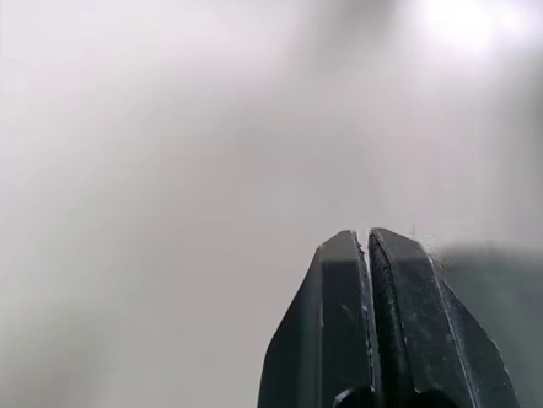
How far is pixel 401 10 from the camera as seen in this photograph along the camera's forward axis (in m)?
0.294

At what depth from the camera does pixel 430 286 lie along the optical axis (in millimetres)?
70

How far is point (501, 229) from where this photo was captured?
224mm

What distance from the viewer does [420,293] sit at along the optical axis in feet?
0.224

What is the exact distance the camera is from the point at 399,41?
27.8 centimetres

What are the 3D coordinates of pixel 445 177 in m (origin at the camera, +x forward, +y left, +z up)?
(0.231, -0.085, 0.013)

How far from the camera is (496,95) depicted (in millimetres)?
277

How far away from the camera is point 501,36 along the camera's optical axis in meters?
0.313

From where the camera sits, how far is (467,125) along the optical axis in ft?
0.838

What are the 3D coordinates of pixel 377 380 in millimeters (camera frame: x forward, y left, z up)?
(61, -13, -22)

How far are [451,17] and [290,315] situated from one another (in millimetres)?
297

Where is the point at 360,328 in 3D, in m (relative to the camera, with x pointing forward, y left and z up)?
(0.064, -0.012, -0.017)

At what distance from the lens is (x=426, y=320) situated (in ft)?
0.210

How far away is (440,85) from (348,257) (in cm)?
22.0

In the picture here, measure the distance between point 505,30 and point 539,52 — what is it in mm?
28
